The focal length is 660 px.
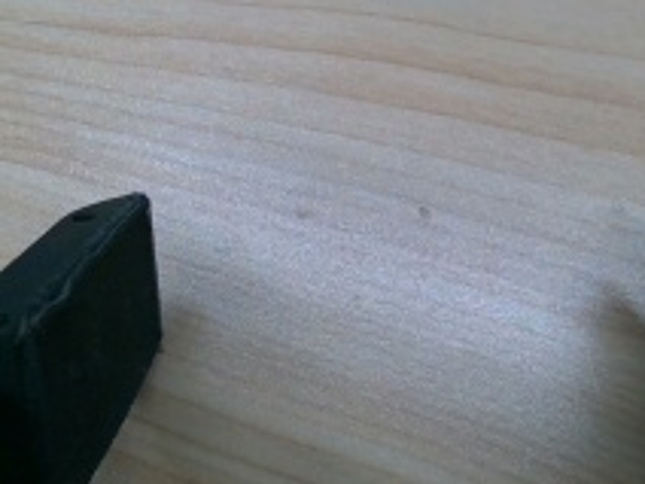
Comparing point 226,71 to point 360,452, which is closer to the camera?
point 360,452

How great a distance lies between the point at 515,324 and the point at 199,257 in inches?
2.09

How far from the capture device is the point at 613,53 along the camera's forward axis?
12.8 cm

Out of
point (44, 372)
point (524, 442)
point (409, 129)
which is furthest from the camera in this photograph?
point (409, 129)

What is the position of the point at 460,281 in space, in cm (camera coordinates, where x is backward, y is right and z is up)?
(-10.9, 2.3, -0.6)

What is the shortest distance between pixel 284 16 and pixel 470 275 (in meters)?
0.066

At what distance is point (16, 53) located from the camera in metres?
0.132

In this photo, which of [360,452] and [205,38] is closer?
[360,452]

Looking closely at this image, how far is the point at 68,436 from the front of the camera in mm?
70

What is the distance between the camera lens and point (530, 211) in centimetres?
11.4

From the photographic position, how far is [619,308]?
10.6 centimetres

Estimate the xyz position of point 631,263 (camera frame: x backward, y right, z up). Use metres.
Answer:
(-0.109, 0.052, -0.004)

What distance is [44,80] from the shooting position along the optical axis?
0.129m

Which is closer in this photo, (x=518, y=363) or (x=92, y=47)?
(x=518, y=363)

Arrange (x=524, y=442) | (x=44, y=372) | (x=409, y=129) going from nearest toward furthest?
(x=44, y=372)
(x=524, y=442)
(x=409, y=129)

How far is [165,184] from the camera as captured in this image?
11.8 cm

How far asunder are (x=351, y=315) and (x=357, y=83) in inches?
1.83

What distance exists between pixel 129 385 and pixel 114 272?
0.60 inches

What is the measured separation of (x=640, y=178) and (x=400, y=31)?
54mm

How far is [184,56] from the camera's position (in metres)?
0.130

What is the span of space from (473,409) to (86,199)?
0.074 meters

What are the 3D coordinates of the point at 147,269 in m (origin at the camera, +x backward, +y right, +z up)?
(-0.088, -0.023, -0.004)

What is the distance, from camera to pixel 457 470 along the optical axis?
9.7 centimetres
